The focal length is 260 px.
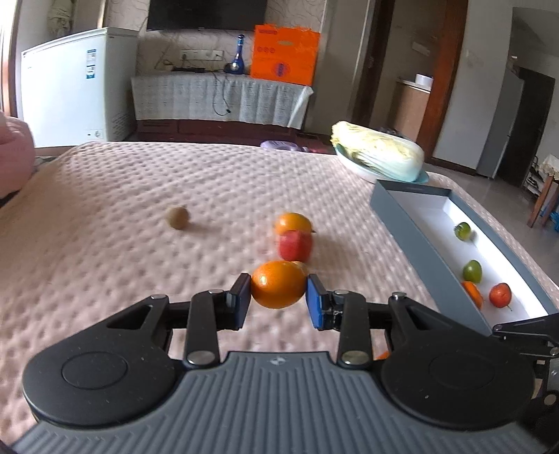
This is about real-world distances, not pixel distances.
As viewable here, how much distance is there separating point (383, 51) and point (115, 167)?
357.4 cm

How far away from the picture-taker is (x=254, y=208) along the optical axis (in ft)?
1.08

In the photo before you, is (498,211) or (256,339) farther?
(498,211)

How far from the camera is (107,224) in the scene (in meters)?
0.26

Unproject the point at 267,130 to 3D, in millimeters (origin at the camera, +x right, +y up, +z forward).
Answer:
(-81, 601, 1707)

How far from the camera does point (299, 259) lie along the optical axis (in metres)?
0.24

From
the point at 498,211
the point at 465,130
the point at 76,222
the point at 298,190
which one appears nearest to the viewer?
the point at 76,222

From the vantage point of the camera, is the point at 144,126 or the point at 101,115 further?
the point at 144,126

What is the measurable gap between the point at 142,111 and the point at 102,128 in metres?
0.32

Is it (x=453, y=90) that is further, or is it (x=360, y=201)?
(x=453, y=90)

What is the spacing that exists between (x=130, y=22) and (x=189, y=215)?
7.325 ft

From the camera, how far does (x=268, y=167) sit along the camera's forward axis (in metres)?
0.44

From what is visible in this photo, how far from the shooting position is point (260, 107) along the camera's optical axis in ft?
5.26

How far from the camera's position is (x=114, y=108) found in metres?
1.38

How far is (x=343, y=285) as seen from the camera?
24.1cm

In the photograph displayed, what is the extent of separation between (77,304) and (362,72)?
2283 mm

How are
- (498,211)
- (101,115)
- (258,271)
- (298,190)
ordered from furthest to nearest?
(498,211)
(101,115)
(298,190)
(258,271)

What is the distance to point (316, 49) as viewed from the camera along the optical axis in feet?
4.50

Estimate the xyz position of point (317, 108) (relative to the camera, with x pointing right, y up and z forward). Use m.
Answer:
(0.310, 0.909, 2.005)

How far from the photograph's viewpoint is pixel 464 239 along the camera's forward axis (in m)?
0.33

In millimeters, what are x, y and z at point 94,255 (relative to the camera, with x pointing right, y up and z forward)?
(-187, -37, 214)

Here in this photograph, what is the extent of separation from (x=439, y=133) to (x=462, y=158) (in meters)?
0.53

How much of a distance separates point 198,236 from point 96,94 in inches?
63.73
